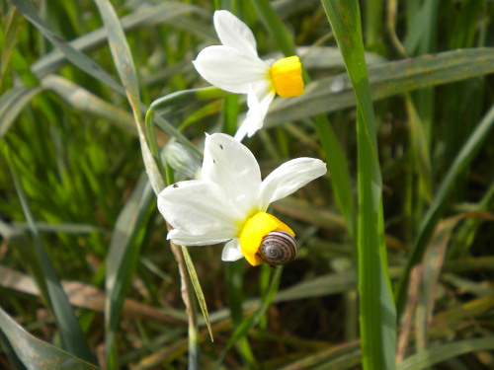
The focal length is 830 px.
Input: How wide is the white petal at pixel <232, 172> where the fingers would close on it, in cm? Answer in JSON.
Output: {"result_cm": 1.2}
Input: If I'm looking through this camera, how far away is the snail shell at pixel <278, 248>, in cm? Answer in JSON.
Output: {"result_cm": 18.2}
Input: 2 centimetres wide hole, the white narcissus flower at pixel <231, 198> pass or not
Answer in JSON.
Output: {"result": false}
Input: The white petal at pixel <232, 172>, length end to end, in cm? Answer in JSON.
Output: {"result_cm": 2.0}
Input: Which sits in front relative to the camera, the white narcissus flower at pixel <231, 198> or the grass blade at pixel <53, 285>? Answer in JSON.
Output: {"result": "white narcissus flower"}
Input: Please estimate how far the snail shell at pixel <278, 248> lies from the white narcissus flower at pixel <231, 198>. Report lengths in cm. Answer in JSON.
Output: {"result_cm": 1.8}
